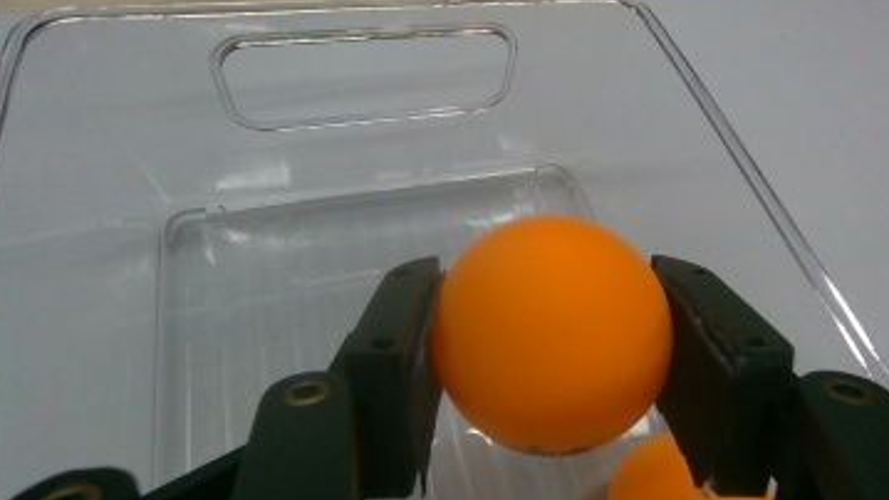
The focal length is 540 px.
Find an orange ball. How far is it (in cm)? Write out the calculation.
Pixel: (553, 323)
Edge pixels: (529, 451), (576, 218)
Size in pixels = √((576 - 529)² + (451 - 218)²) = 238 px
Real size ≈ 3.3 cm
Depth = focal length × real size / size in pixels = 540 × 3.3 / 238 = 7.5 cm
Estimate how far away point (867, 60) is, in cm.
29.7
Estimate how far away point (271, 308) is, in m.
0.178
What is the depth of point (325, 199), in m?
0.201
